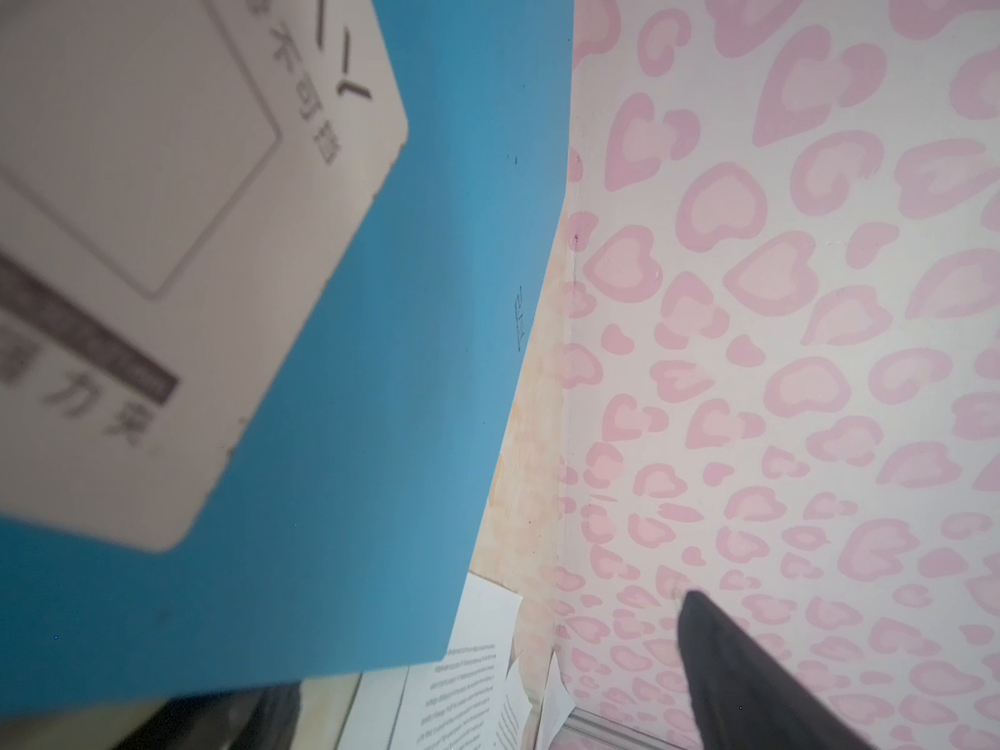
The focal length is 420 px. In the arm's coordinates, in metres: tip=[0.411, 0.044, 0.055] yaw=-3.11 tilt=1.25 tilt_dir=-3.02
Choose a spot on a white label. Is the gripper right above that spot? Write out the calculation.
White label: at (152, 154)
Going straight down, the gripper lands at: (366, 581)
Gap right in the picture ≈ -0.029 m
Gap up in the picture ≈ 0.086 m
Picture right, in the arm's axes = (cos(yaw), sin(yaw)) = (cos(-3.11), sin(-3.11)) = (-1.000, -0.032)
Picture up, in the arm's axes = (-sin(yaw), cos(yaw)) = (0.032, -1.000)
Move = gap right · picture right + gap up · picture up = -0.029 · (-1.000, -0.032) + 0.086 · (0.032, -1.000) = (0.032, -0.085) m
Goal = tip + move = (0.411, 0.044) + (0.032, -0.085) = (0.443, -0.041) m
Length of the move = √(0.032² + (-0.085)²) = 0.091 m
Lined up (within 0.02 m)? 0.091 ≥ 0.02, so no
